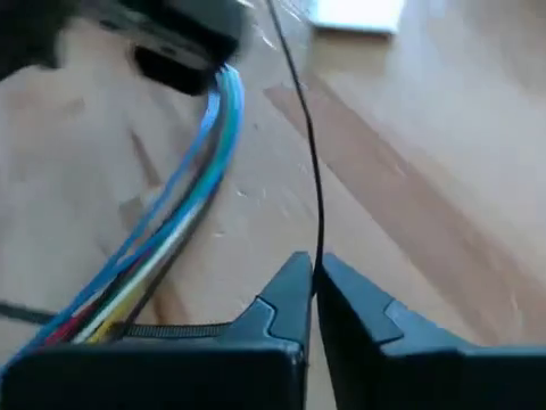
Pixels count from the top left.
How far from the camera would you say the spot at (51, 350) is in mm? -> That's 34 millimetres.
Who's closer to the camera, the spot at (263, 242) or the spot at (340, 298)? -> Looks like the spot at (340, 298).
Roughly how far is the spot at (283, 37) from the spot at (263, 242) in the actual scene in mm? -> Somewhere around 146 millimetres.
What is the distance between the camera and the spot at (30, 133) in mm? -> 193 millimetres or so.
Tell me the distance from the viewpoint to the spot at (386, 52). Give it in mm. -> 206 millimetres or so.
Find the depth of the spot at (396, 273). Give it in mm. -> It's roughly 127 millimetres from the lens.
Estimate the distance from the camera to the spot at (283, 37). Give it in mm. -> The spot at (283, 37) sits about 226 millimetres away.
